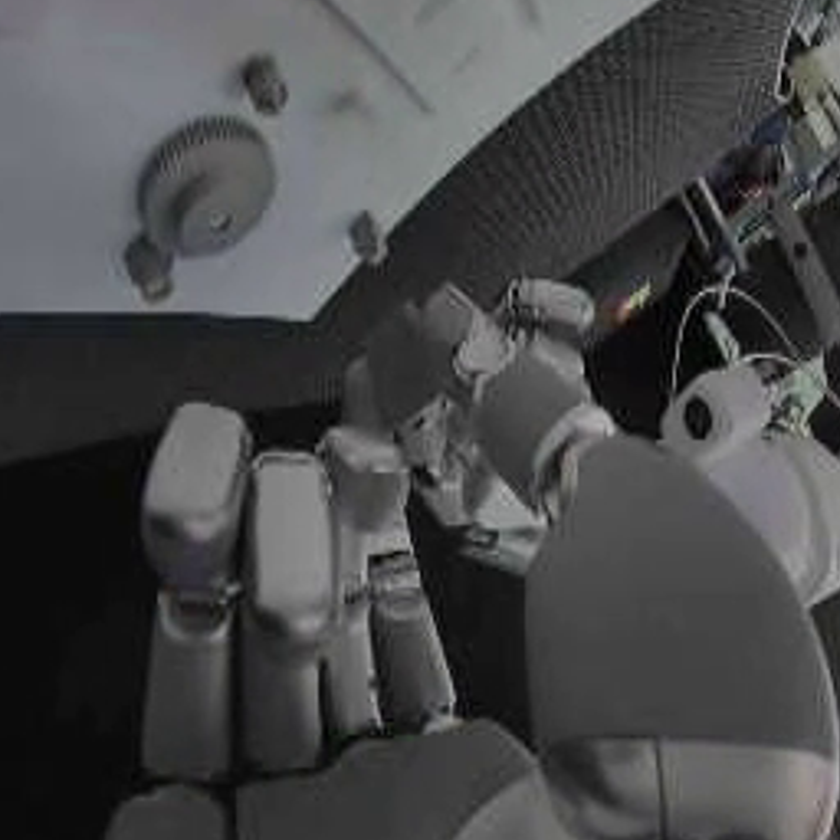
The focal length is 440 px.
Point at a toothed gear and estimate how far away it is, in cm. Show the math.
Location: (208, 185)
Edges: (206, 119), (206, 254)
Size in the image = 254 - 119 = 135 px
Actual size ≈ 4.7 cm
Distance = focal length · actual size / size in the image = 440 · 4.7 / 135 = 15.3 cm
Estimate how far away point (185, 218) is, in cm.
14.4
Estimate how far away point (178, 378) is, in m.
0.281
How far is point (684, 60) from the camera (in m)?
0.267
